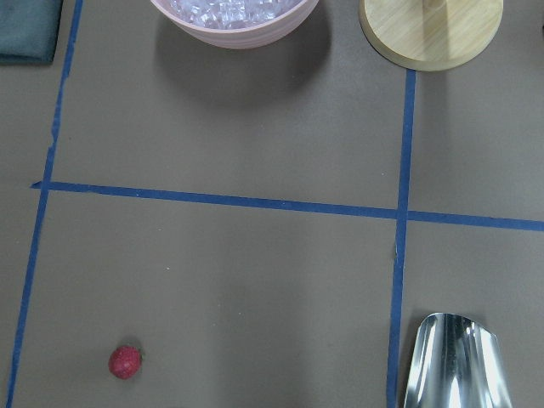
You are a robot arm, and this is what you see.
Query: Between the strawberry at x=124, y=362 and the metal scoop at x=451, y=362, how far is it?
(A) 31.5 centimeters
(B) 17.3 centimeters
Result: A
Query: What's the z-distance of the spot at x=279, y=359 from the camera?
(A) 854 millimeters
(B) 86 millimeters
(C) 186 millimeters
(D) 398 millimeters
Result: D
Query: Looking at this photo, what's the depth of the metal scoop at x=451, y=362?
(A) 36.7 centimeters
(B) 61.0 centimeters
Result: A
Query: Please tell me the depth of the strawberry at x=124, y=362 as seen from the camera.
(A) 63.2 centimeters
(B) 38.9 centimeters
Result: B
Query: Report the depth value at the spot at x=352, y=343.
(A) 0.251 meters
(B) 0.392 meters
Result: B
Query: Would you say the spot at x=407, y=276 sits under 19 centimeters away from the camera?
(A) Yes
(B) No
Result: B
